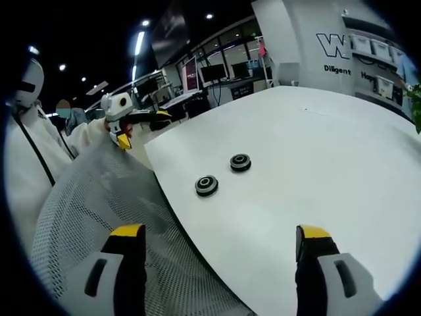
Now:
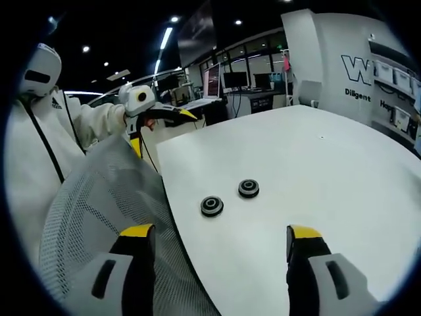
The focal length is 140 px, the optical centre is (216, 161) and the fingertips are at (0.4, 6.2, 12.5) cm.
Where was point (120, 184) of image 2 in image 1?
[110, 183]
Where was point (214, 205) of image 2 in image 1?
[208, 183]
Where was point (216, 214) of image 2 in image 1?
[212, 193]
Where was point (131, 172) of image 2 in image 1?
[120, 169]
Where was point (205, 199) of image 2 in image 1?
[199, 179]
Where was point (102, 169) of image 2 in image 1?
[93, 169]
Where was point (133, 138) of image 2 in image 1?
[119, 134]
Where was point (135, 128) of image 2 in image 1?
[119, 128]
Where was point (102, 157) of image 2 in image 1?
[91, 157]
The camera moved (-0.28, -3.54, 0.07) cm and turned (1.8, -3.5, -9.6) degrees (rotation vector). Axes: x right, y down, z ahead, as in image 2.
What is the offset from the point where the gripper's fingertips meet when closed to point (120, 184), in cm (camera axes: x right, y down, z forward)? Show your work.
Same point in image 1: (110, 183)
Lens distortion: too large to triangulate
Estimated depth ≈ 21.3 cm
Right of the camera ≈ -18.0 cm
Down from the camera ≈ 4.3 cm
From the fingertips = (right, down, depth) − fingertips = (-18.0, 4.3, 21.3) − (0.4, 6.2, 12.5) = (-18.4, -1.9, 8.8) cm
Would the fingertips close on that exact spot? no
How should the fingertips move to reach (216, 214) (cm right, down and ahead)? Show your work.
Same point in image 1: (212, 193)
Lens distortion: too large to triangulate
Estimated depth ≈ 24.5 cm
Right of the camera ≈ 0.0 cm
Down from the camera ≈ 9.8 cm
From the fingertips = (right, down, depth) − fingertips = (0.0, 9.8, 24.5) − (0.4, 6.2, 12.5) = (-0.4, 3.6, 12.0) cm
Would the fingertips close on that exact spot? no
